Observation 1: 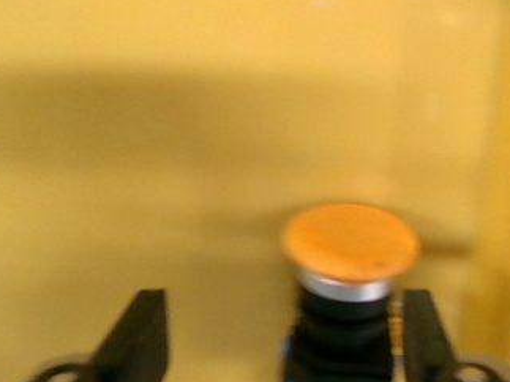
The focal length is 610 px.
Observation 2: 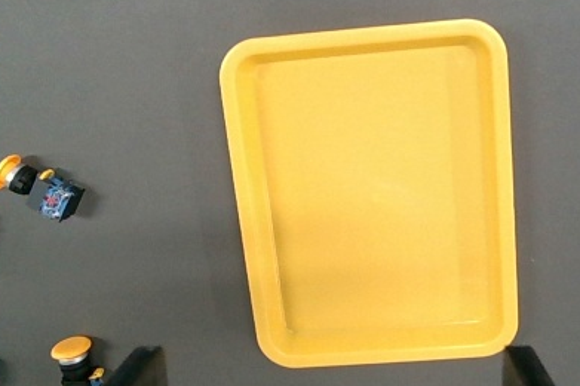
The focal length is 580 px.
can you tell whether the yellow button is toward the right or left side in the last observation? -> Left.
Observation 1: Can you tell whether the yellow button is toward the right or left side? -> Right.
